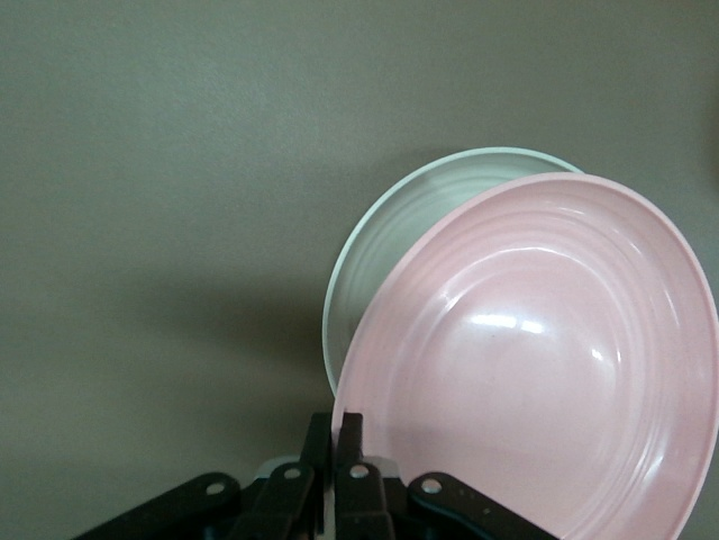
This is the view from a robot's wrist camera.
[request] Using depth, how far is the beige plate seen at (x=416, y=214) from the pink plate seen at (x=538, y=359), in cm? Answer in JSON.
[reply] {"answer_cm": 10.1}
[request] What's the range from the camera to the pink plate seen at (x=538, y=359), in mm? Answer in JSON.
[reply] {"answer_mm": 181}
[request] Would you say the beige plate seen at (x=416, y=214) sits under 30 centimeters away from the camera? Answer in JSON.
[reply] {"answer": true}
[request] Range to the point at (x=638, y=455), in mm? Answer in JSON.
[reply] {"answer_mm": 194}
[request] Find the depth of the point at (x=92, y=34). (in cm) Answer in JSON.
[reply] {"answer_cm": 21.6}
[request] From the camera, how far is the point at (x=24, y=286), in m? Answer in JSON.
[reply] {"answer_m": 0.226}
